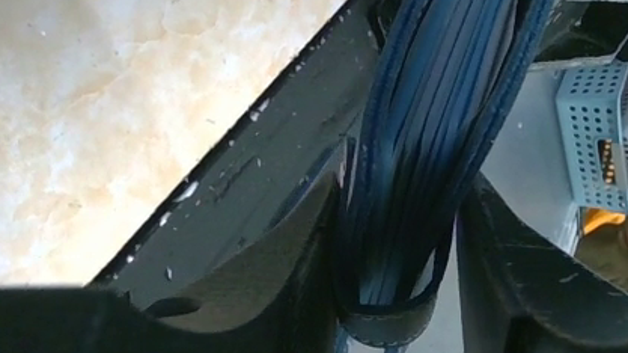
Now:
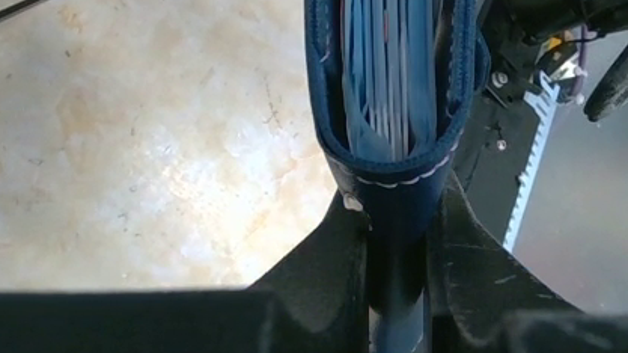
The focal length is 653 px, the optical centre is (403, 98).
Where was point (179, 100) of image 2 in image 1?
out of view
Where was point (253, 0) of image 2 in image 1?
out of view
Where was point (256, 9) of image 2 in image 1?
out of view
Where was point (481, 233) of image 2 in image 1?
on the gripper
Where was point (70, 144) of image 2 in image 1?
out of view
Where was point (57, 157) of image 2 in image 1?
out of view
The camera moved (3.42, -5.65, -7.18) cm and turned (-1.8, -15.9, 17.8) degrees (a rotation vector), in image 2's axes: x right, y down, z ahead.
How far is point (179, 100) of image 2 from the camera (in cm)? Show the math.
In image 1: out of view, so can't triangulate
Estimated depth ≈ 35.0 cm
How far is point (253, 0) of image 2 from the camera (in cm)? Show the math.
In image 1: out of view, so can't triangulate
Estimated depth ≈ 39.4 cm
